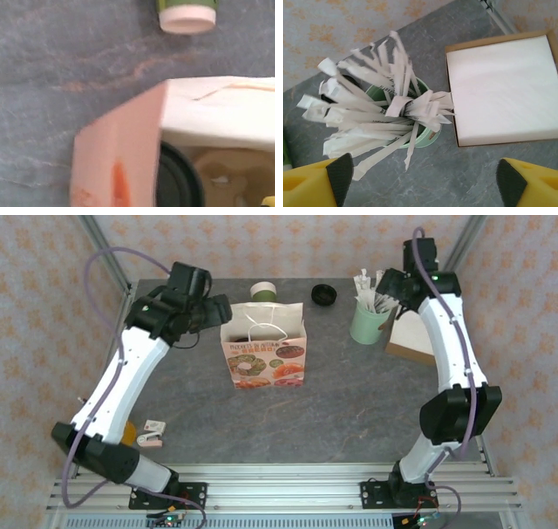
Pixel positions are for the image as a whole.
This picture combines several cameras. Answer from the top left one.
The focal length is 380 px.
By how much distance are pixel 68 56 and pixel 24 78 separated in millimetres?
54

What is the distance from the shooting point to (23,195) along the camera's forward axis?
372mm

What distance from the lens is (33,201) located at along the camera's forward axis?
1.226 feet

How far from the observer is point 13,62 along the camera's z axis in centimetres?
39.3

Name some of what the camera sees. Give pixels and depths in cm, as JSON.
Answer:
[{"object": "brown pulp carrier", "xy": [234, 204], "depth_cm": 42.3}, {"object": "black-lidded cup", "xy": [177, 204], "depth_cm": 27.3}]

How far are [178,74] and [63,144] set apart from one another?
0.513 feet

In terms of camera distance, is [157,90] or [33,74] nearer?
[157,90]

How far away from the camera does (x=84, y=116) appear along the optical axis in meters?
0.405

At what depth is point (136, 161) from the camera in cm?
16.5

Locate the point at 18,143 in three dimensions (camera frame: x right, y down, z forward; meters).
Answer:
(-0.121, 0.041, 0.379)

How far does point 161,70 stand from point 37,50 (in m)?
0.144

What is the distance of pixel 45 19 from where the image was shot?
412 mm

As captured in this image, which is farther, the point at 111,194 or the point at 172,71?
the point at 172,71

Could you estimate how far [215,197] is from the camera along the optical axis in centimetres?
42.1

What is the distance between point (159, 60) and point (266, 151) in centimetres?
15.0

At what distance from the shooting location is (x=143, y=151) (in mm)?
155

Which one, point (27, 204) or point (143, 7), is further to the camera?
point (143, 7)

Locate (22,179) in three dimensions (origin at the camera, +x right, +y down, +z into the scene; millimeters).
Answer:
(-115, 75, 374)
